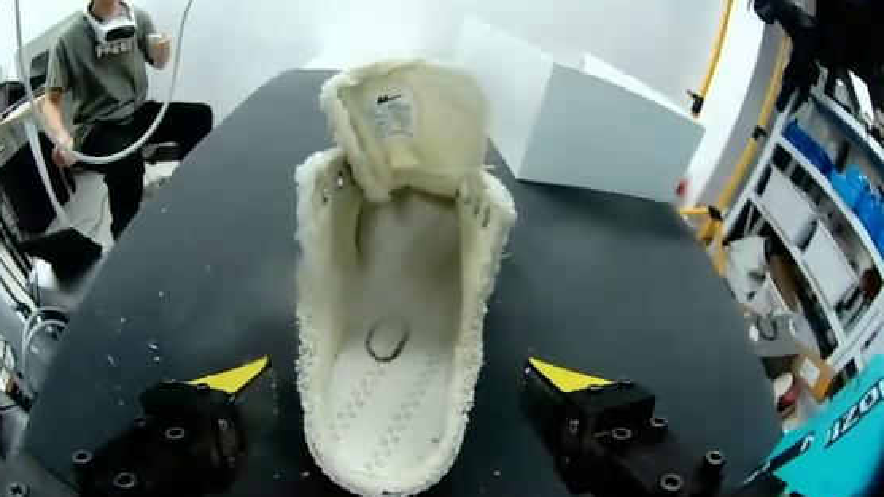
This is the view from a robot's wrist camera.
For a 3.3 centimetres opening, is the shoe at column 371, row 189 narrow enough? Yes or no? No
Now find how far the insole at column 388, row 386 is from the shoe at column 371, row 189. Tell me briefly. roughly 10 centimetres
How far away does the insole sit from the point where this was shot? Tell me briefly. It's roughly 16 centimetres from the lens.
